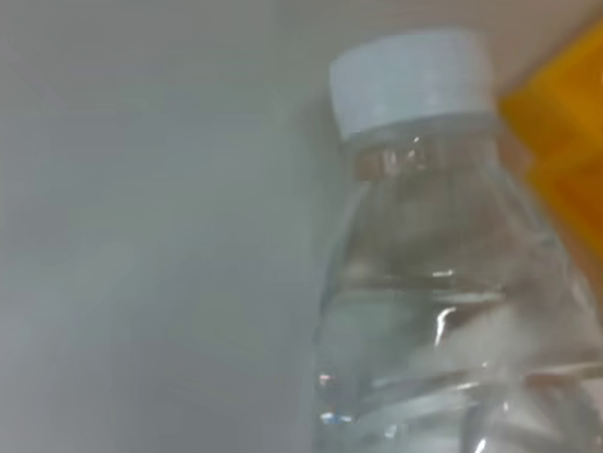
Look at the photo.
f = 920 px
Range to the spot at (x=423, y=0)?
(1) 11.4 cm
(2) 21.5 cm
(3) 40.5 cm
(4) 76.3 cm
(2)
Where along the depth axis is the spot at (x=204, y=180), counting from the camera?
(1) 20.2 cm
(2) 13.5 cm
(1)
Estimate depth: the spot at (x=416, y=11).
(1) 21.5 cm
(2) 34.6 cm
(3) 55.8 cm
(1)
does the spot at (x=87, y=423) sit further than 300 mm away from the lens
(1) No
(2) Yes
(1)
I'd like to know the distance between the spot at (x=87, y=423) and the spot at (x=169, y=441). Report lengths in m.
0.018 m
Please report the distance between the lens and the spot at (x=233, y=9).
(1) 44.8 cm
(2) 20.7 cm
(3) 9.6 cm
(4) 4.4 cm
(2)
